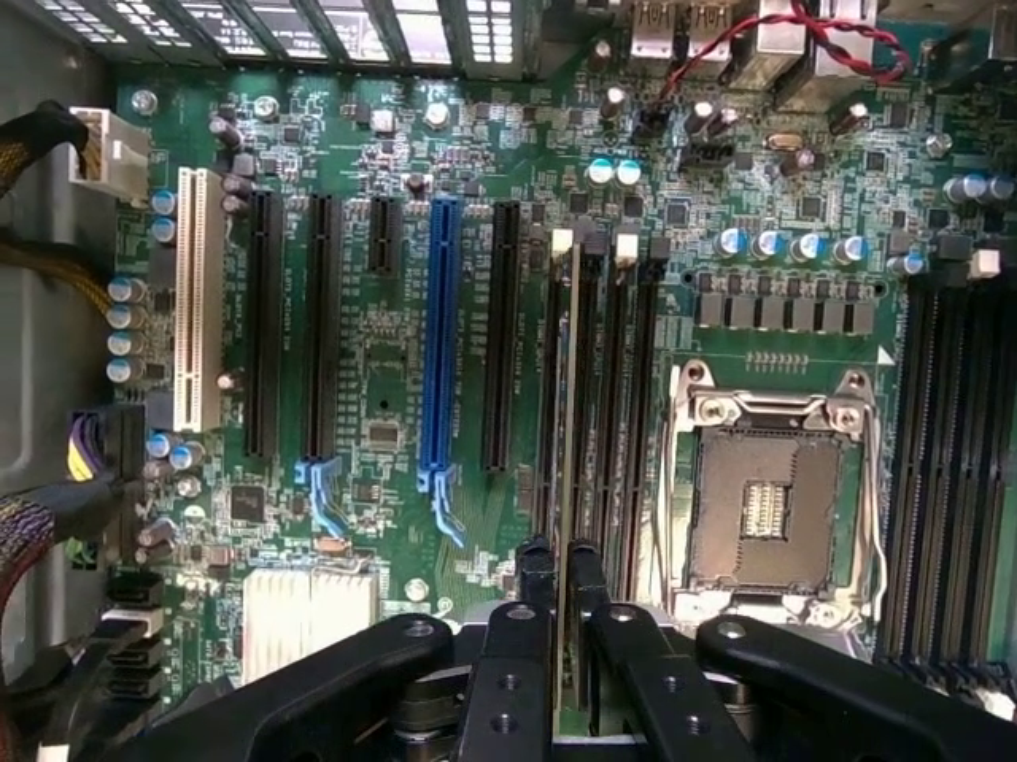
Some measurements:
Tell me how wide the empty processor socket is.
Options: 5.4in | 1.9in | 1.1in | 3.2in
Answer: 1.9in
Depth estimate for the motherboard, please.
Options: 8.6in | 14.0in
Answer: 8.6in
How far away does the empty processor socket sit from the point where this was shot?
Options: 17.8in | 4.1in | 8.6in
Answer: 8.6in
